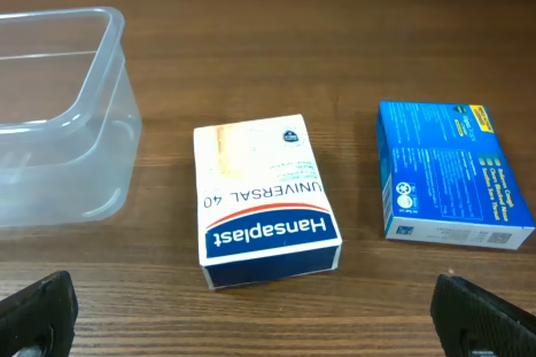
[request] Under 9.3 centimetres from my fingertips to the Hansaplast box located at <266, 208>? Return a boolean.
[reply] false
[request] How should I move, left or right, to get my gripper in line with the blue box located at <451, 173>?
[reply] right
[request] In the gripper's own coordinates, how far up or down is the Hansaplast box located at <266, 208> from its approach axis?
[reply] down 4.7 centimetres
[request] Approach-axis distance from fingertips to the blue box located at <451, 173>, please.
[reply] 14.2 centimetres
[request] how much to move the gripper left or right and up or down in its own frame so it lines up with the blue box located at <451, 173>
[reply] right 12.1 centimetres, then down 4.0 centimetres
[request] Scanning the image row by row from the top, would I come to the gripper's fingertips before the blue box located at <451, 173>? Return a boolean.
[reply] false
